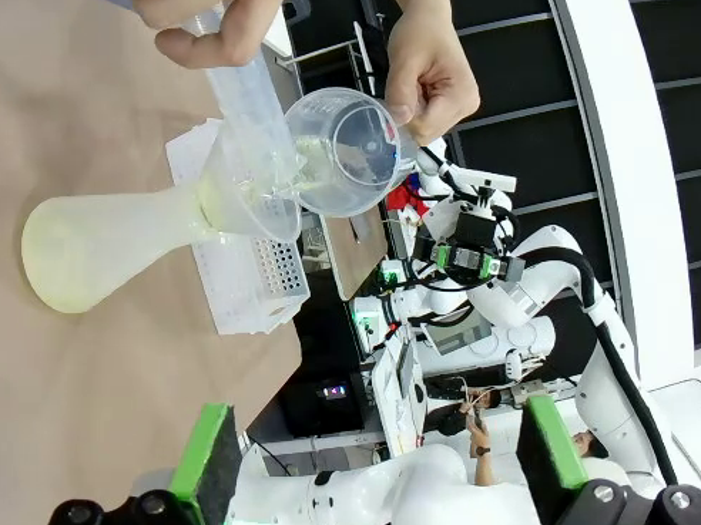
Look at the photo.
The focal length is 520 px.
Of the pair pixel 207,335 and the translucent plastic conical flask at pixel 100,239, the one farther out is pixel 207,335.
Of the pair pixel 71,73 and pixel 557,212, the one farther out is pixel 557,212.
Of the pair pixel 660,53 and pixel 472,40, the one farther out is pixel 472,40.
